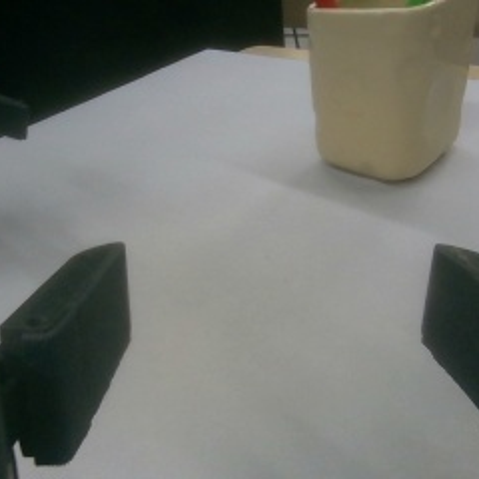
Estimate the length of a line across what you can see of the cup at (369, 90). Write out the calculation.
Actual size ≈ 9.8 cm
Opposite edges: (312, 90), (464, 90)
Size in the image = 464 - 312 = 152 px
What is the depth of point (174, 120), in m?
0.458
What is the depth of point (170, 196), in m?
0.339
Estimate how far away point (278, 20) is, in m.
1.352
